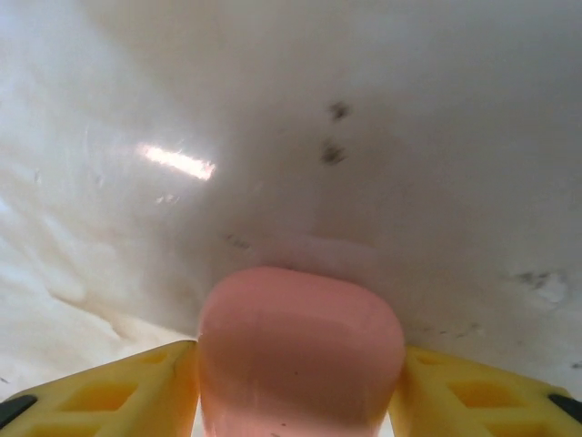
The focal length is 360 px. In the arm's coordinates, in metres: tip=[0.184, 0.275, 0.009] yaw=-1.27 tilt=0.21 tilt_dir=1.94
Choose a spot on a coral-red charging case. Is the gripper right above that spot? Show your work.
Coral-red charging case: pixel (301, 350)
Spot straight below the gripper: (293, 357)
Error right in the picture ≈ 0.004 m
Error up in the picture ≈ 0.014 m
Picture right, in the arm's axes = (cos(yaw), sin(yaw)) = (cos(-1.27), sin(-1.27)) = (0.296, -0.955)
Picture up, in the arm's axes = (-sin(yaw), cos(yaw)) = (0.955, 0.296)
Move = error right × picture right + error up × picture up = 0.004 × (0.296, -0.955) + 0.014 × (0.955, 0.296) = (0.015, 0.000) m
Target = tip + move = (0.184, 0.275) + (0.015, 0.000) = (0.199, 0.275) m
Length of the move = √(0.015² + 0.000²) = 0.015 m
Lined up (within 0.02 m)? 0.015 < 0.02, so yes
